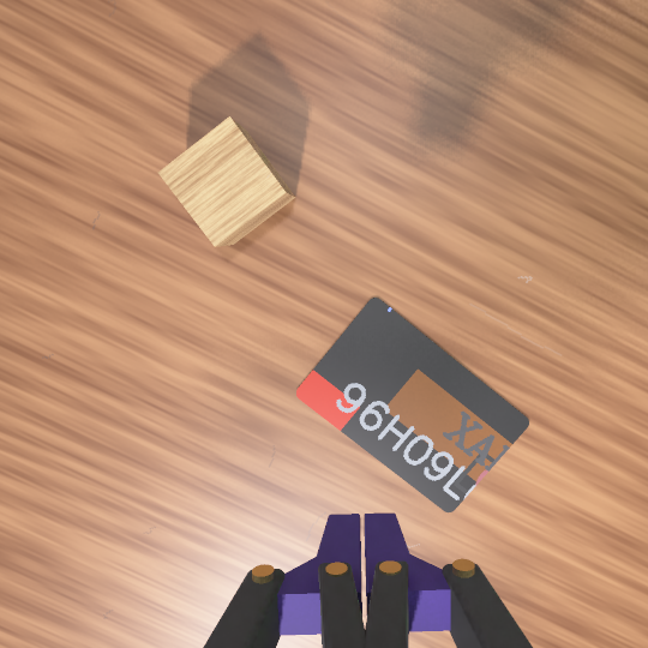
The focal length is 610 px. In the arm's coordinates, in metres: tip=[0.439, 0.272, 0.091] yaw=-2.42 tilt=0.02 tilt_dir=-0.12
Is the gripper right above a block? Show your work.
Block: at (227, 184)
Where the gripper would land: (362, 411)
Error right in the picture ≈ -0.045 m
Error up in the picture ≈ 0.093 m
Picture right, in the arm's axes = (cos(yaw), sin(yaw)) = (cos(-2.42), sin(-2.42)) = (-0.751, -0.661)
Picture up, in the arm's axes = (-sin(yaw), cos(yaw)) = (0.661, -0.751)
Move = error right × picture right + error up × picture up = -0.045 × (-0.751, -0.661) + 0.093 × (0.661, -0.751) = (0.095, -0.040) m
New position = tip + move = (0.439, 0.272) + (0.095, -0.040) = (0.534, 0.232) m
Length of the move = √(0.095² + (-0.040)²) = 0.103 m
Lined up (within 0.02 m)? 0.103 ≥ 0.02, so no
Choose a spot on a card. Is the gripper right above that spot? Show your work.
Card: at (412, 406)
Where the gripper would land: (362, 411)
Error right in the picture ≈ 0.020 m
Error up in the picture ≈ 0.002 m
Picture right, in the arm's axes = (cos(yaw), sin(yaw)) = (cos(-2.42), sin(-2.42)) = (-0.751, -0.661)
Picture up, in the arm's axes = (-sin(yaw), cos(yaw)) = (0.661, -0.751)
Move = error right × picture right + error up × picture up = 0.020 × (-0.751, -0.661) + 0.002 × (0.661, -0.751) = (-0.014, -0.015) m
New position = tip + move = (0.439, 0.272) + (-0.014, -0.015) = (0.425, 0.257) m
Length of the move = √((-0.014)² + (-0.015)²) = 0.021 m
Lined up (within 0.02 m)? 0.021 ≥ 0.02, so no
